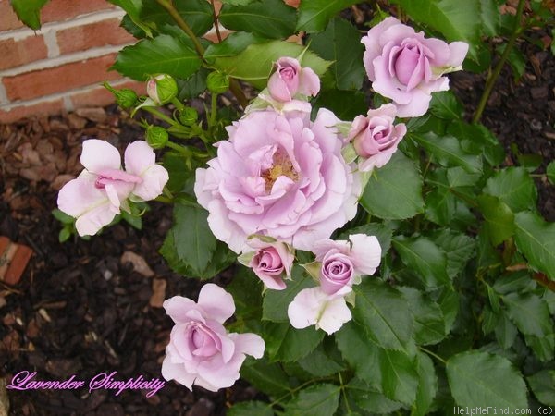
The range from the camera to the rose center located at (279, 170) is fifty-eight centimetres.
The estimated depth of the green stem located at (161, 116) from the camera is sixty-four centimetres.
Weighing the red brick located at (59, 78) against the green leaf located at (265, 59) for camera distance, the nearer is the green leaf.
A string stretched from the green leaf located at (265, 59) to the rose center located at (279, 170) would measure nine centimetres.
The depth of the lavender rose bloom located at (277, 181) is fifty-six centimetres.
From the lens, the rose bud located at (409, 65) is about fifty-eight centimetres away.
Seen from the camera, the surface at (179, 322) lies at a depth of sixty-four centimetres.
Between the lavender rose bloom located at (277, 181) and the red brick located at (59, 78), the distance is sixty-seven centimetres.
